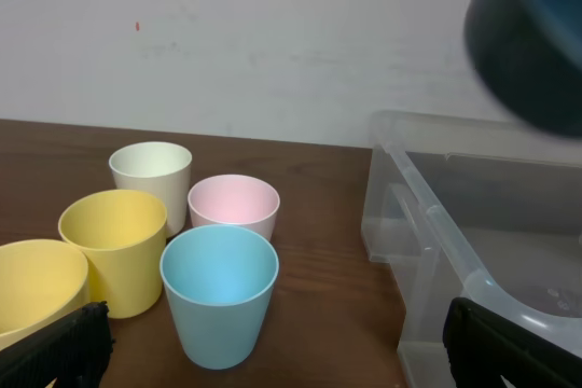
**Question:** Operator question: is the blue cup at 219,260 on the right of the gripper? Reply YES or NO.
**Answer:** NO

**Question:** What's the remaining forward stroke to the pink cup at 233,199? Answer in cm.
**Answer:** Roughly 25.8 cm ahead of the tips.

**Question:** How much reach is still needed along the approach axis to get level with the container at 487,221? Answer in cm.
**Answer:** 28.9 cm forward.

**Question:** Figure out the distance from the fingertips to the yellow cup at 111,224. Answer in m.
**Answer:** About 0.260 m straight-line.

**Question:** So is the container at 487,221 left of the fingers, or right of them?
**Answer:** My answer: right.

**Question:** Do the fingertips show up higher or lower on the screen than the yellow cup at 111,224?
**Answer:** The fingertips are lower in the picture.

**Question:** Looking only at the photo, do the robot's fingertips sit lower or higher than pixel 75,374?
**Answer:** In the photo, the robot's fingertips appear higher than pixel 75,374.

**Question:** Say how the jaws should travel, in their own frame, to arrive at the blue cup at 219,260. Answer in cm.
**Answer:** In the gripper frame, the offset from the fingertips to the blue cup at 219,260 is 4.1 cm left, 9.7 cm down and 15.6 cm forward.

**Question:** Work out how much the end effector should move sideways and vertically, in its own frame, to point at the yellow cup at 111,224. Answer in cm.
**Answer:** It's 14.3 cm left and 8.9 cm down in the gripper's frame.

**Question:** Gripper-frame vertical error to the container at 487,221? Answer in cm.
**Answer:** For the arm to point straight at the container at 487,221, its up/down shift in the end effector's frame is 13.9 cm down.

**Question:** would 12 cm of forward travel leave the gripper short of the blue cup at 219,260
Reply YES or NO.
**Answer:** YES

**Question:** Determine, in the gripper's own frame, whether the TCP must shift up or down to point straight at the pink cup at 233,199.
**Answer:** In the tool frame, the vertical direction toward the pink cup at 233,199 is down.

